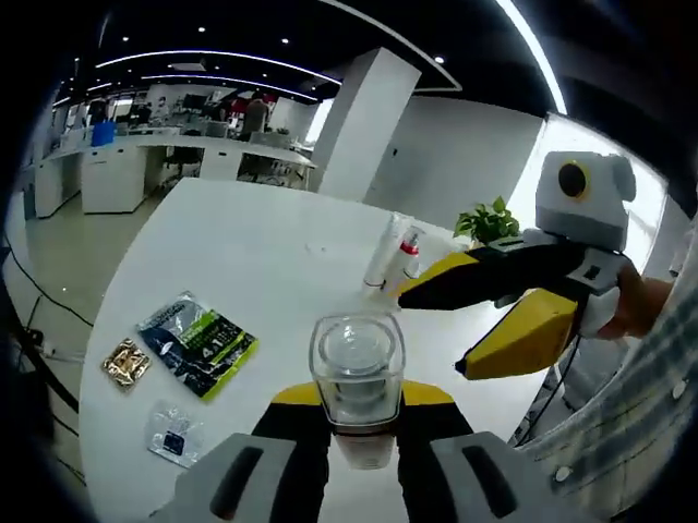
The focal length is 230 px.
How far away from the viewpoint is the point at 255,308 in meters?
0.330

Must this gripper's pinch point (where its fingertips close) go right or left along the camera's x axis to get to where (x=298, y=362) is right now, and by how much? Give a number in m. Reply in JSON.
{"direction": "left", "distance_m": 0.078}

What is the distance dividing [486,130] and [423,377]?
305.7 cm

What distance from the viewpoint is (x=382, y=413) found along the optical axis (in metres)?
0.076

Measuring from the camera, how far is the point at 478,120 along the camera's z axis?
85.86 inches

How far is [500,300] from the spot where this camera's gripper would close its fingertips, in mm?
106

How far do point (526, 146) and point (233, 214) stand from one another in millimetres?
2879

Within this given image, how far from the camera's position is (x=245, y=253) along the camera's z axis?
437 mm

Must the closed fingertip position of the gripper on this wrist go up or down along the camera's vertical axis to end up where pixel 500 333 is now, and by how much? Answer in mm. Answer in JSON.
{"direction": "up", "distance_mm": 31}

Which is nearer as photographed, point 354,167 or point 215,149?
point 215,149

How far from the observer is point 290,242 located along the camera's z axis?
0.552 meters

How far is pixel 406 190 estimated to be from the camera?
3134 millimetres

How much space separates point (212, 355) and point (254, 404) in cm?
8.2

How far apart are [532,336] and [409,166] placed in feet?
11.418

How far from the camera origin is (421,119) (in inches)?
110.93

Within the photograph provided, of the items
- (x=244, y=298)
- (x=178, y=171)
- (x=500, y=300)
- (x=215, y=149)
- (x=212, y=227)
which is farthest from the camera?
(x=178, y=171)

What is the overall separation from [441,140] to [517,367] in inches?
132.56

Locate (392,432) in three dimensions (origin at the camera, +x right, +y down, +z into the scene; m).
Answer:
(0.014, 0.066, 0.080)

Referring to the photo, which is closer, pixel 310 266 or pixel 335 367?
pixel 335 367

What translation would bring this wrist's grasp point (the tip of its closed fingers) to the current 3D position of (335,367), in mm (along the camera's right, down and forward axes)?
(-5, -19, -51)

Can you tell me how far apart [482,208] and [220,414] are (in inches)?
52.48

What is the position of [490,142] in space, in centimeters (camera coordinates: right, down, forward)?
(160.0, -162.8, 212.3)

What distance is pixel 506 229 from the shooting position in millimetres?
934

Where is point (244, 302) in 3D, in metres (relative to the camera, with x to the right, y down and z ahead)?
(-0.180, 0.042, 0.330)

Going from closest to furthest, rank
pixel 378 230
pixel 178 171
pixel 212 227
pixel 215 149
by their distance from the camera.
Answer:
pixel 212 227
pixel 378 230
pixel 215 149
pixel 178 171

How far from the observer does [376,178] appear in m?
3.559

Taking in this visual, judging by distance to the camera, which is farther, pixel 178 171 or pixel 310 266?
pixel 178 171
